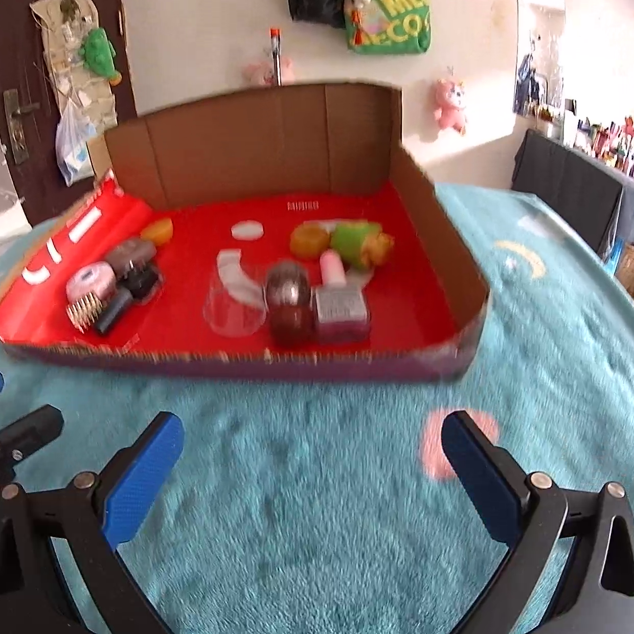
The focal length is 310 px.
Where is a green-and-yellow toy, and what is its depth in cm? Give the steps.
Position in the image: (360, 242)
Opposite edges: (330, 239), (391, 250)
Size in pixels = √((391 - 330)² + (250 - 239)²) = 62 px
True size ≈ 4.8 cm
Depth = focal length × true size / size in pixels = 310 × 4.8 / 62 = 24.0 cm
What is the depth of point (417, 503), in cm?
12.6
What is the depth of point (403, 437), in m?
0.152
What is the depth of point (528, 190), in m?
1.100
